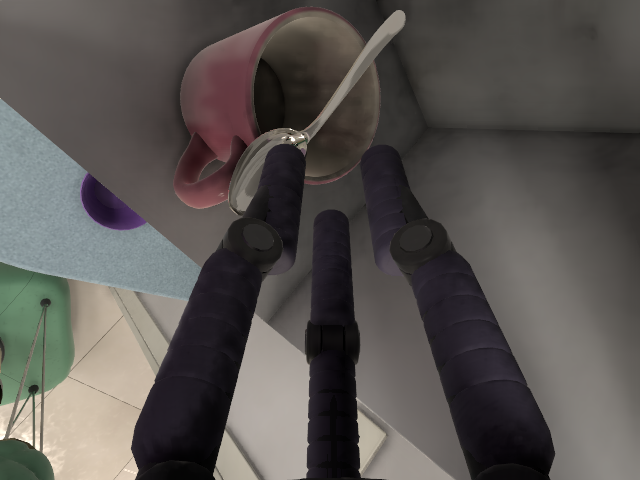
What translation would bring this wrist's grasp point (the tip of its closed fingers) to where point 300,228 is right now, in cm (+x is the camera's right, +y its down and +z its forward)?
(-2.0, 0.3, 18.4)

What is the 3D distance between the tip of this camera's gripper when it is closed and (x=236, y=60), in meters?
0.088

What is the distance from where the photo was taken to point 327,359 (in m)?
0.111

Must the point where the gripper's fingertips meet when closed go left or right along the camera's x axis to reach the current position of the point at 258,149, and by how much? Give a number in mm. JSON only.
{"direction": "left", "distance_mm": 31}

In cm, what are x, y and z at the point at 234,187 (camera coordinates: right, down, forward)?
(-3.6, -2.2, 16.1)

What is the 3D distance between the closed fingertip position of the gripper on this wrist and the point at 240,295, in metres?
0.061

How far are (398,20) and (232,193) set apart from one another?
12.8cm

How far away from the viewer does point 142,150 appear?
0.746ft

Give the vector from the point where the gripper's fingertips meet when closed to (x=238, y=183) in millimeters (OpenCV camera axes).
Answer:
(-39, -12, 34)

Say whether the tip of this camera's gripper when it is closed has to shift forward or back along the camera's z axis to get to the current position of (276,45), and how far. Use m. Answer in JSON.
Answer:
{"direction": "forward", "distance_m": 0.094}

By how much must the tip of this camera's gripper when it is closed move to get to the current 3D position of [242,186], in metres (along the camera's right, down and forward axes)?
(-0.038, -0.011, 0.036)

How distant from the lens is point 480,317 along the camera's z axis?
0.072 meters

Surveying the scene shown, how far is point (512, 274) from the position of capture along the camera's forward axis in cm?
23.2

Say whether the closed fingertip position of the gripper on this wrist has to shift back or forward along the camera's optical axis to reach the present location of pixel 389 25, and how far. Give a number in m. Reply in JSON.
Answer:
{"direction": "forward", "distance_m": 0.066}

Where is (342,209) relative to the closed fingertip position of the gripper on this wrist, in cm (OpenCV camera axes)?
(1.6, -1.4, 20.7)

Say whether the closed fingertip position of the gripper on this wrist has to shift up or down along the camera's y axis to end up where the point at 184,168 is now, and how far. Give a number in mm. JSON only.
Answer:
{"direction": "up", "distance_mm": 27}

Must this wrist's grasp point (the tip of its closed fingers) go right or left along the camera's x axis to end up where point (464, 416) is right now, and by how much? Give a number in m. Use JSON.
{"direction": "right", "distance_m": 0.019}

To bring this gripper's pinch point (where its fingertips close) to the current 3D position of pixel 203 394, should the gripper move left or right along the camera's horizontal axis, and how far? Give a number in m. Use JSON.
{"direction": "left", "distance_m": 0.023}
